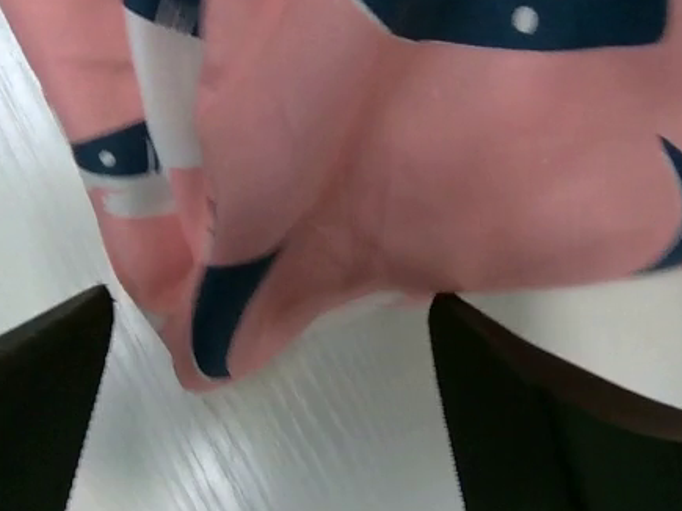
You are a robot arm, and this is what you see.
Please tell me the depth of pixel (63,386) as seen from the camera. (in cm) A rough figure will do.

11 cm

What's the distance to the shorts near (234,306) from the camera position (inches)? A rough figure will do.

6 in

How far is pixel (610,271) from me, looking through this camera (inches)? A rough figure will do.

7 in

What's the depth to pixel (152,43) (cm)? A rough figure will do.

13 cm

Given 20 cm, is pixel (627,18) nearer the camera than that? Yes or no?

yes

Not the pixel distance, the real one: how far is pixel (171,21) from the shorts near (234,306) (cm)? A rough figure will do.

7 cm

